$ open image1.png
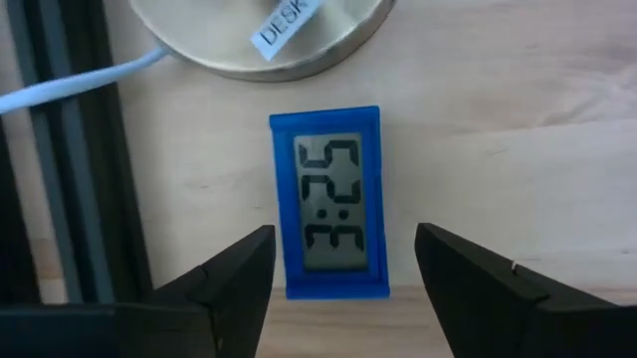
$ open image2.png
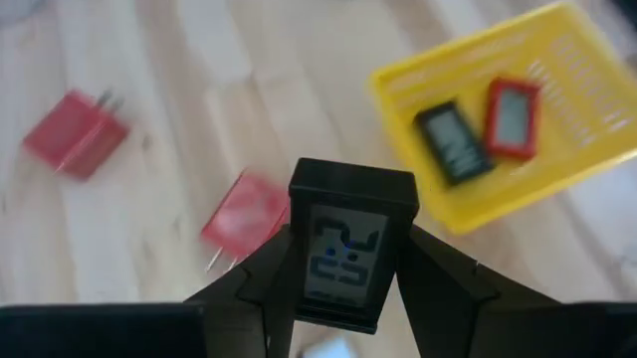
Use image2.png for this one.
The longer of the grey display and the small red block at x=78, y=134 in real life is the small red block.
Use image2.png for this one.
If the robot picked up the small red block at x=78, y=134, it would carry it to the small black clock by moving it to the right in the frame.
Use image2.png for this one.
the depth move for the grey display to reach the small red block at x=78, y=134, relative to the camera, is farther
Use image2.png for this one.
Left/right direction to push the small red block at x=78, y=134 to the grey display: right.
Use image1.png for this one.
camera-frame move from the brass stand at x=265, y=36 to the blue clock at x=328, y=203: 2.1 cm right, 5.5 cm down and 0.3 cm forward
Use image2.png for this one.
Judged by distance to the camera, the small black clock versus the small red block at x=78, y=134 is closer.
